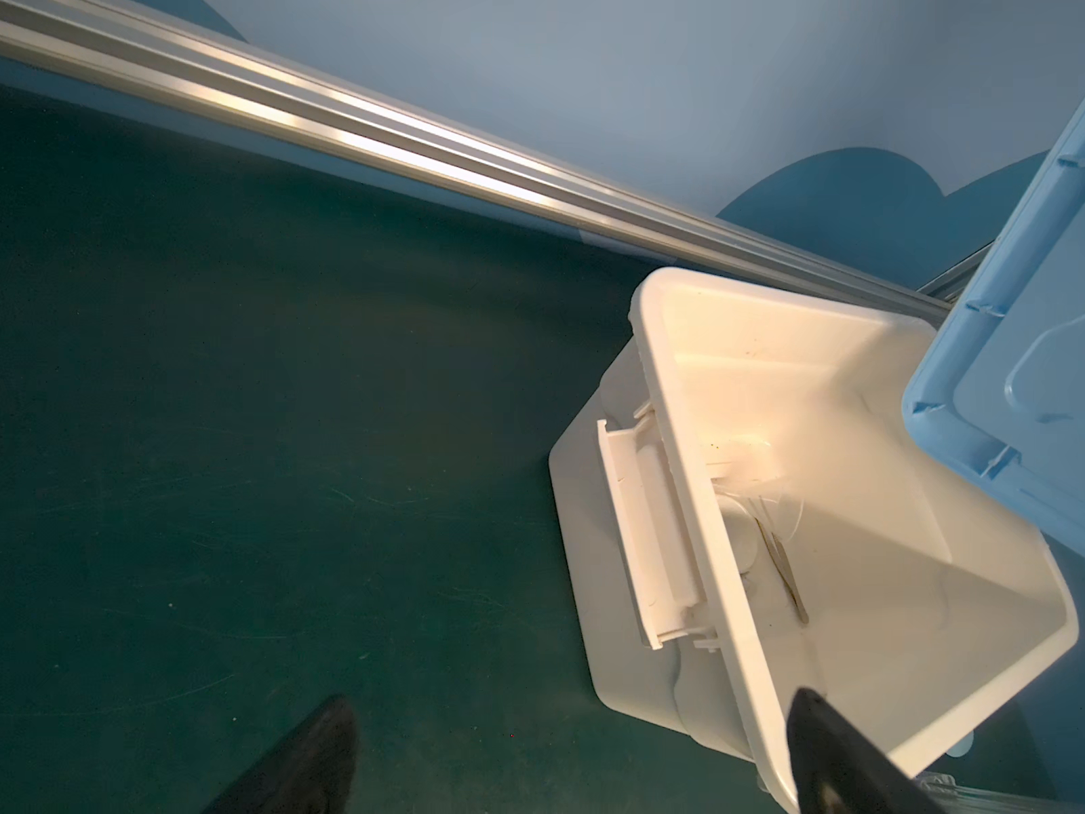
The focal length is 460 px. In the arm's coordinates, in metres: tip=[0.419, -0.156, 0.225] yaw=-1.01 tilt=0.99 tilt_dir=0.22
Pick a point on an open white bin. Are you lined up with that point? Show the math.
Open white bin: pixel (703, 494)
Going straight down, the gripper lands at: (402, 693)
Offset right in the picture ≈ 0.084 m
Offset up in the picture ≈ 0.069 m
Picture right, in the arm's axes = (cos(yaw), sin(yaw)) = (cos(-1.01), sin(-1.01)) = (0.532, -0.847)
Picture up, in the arm's axes = (-sin(yaw), cos(yaw)) = (0.847, 0.532)
Move = offset right × picture right + offset up × picture up = 0.084 × (0.532, -0.847) + 0.069 × (0.847, 0.532) = (0.103, -0.034) m
Target = tip + move = (0.419, -0.156) + (0.103, -0.034) = (0.522, -0.190) m
Distance to move = √(0.103² + (-0.034)²) = 0.108 m
Lined up (within 0.02 m)? 0.108 ≥ 0.02, so no
